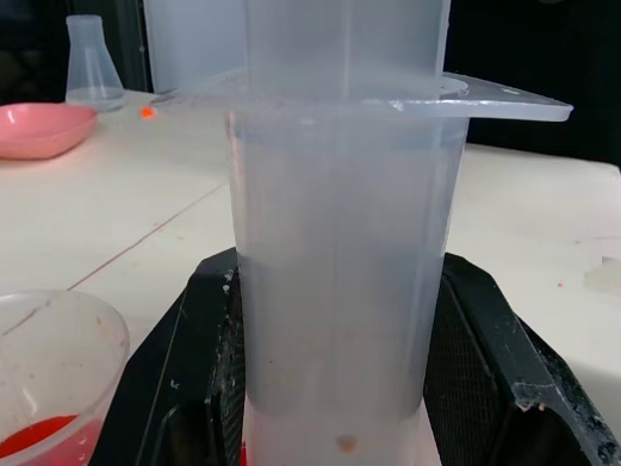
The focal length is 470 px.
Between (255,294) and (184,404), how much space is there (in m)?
0.023

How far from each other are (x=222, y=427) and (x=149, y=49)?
3.915ft

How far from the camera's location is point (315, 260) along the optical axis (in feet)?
0.228

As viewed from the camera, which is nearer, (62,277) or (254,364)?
(254,364)

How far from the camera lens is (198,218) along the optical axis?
17.14 inches

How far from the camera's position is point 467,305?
0.072m

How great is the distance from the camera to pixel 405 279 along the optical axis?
7.2cm

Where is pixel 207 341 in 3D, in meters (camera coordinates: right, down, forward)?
(-0.015, 0.015, 0.066)

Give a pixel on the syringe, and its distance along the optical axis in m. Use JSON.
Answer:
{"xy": [342, 235], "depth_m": 0.068}

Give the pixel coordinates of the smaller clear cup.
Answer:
(2, 402)

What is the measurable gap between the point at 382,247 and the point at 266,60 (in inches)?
1.23

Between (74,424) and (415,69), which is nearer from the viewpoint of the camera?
(415,69)

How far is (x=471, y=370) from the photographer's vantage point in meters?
0.067

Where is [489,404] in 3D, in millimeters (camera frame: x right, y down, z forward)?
(23, 22, 63)

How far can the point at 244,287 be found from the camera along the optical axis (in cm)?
7.8

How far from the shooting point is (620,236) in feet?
1.473

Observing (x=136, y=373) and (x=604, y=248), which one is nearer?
(x=136, y=373)

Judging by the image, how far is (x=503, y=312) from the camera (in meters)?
0.071

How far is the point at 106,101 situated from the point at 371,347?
74.8 centimetres
